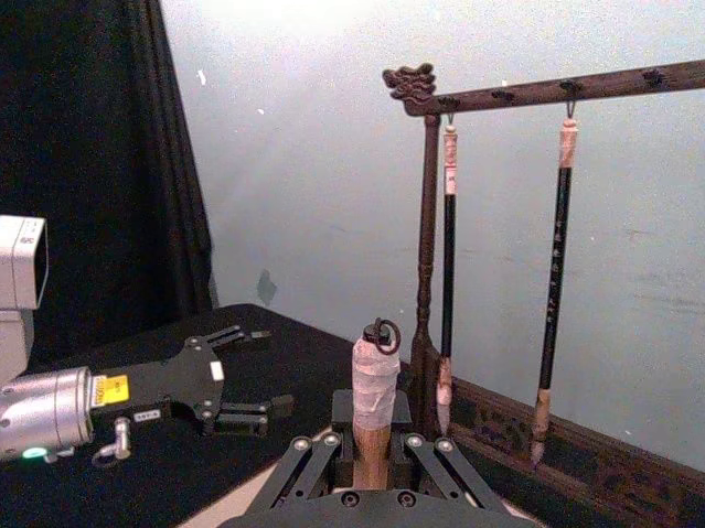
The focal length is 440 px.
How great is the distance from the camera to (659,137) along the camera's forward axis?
1.210 feet

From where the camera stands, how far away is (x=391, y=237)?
1.978 feet

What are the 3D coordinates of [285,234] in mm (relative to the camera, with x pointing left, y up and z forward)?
(119, 53, 772)

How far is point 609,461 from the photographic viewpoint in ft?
0.969

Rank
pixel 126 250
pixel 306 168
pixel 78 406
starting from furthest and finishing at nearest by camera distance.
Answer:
pixel 126 250 > pixel 306 168 > pixel 78 406

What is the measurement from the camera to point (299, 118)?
67.6cm

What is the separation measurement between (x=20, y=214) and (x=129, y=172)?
0.685ft

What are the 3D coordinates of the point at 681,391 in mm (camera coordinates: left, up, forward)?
(-305, -119, 401)

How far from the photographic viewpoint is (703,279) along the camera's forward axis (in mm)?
370

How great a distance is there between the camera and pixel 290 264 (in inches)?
30.71

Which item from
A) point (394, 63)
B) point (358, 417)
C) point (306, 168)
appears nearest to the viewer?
point (358, 417)

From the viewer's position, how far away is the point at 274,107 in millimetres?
712

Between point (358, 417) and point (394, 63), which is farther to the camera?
point (394, 63)

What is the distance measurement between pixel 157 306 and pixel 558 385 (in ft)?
2.700

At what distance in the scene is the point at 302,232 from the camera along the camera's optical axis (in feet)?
2.414

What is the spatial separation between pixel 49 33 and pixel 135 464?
30.54 inches

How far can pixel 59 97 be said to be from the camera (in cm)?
79.5

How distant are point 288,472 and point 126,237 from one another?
914mm

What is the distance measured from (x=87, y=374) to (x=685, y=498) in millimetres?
420

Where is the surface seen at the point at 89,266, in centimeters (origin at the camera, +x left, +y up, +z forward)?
(52.6, -0.4, 86.0)

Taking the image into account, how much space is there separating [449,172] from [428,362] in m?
0.169

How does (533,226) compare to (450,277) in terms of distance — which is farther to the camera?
(533,226)
